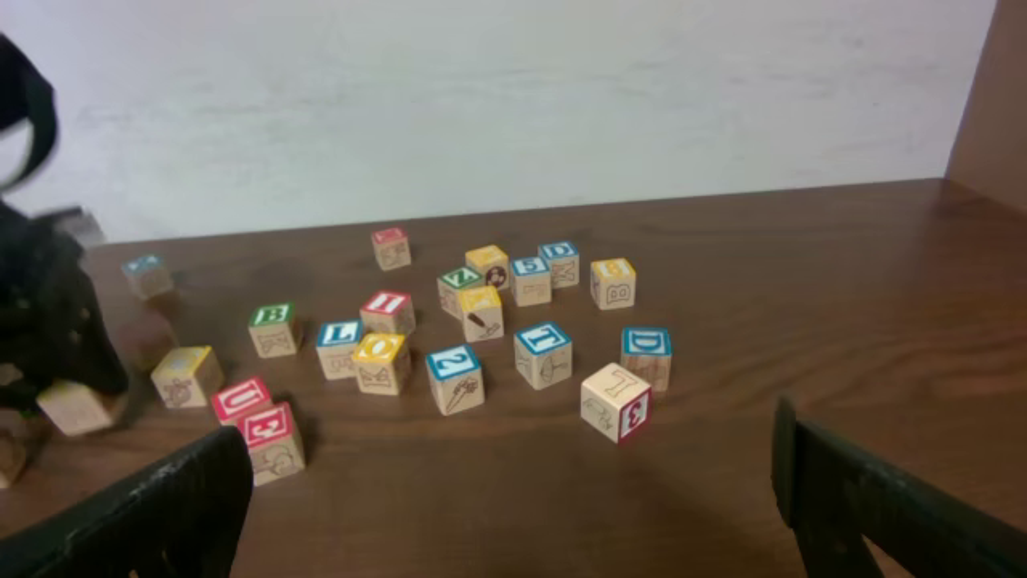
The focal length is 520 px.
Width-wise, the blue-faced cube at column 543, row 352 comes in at 4.2 cm.
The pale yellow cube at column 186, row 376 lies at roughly 34.3 cm from the camera.
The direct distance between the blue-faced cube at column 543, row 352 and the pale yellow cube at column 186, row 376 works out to 23.7 cm.
